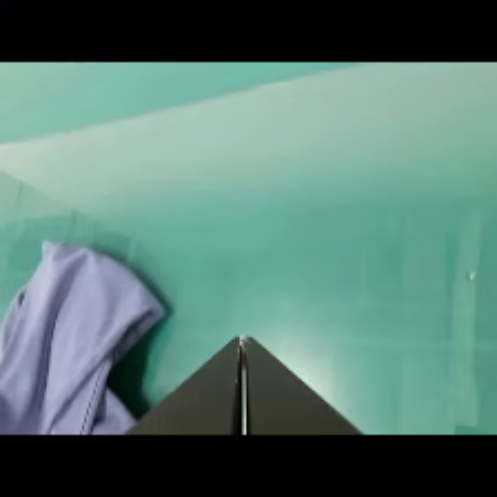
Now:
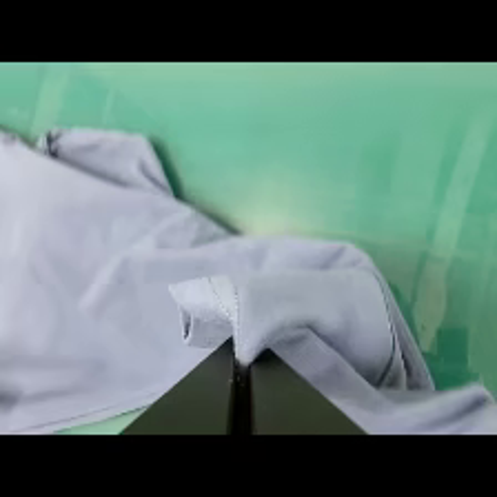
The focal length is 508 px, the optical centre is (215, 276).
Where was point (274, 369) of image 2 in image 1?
on the gripper
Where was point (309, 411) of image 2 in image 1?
on the gripper
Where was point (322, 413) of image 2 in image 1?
on the gripper
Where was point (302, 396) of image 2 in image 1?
on the gripper
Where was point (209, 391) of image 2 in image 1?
on the gripper
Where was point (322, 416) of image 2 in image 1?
on the gripper
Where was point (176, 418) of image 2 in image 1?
on the gripper
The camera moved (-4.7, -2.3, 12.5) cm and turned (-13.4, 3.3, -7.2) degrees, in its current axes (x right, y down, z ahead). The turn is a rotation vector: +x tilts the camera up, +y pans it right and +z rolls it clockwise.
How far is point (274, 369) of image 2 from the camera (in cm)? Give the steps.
Same point in image 1: it moves with the camera, so can't triangulate
Depth ~ 14.1 cm
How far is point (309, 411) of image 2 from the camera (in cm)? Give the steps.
Same point in image 1: it moves with the camera, so can't triangulate
Depth ~ 11.5 cm
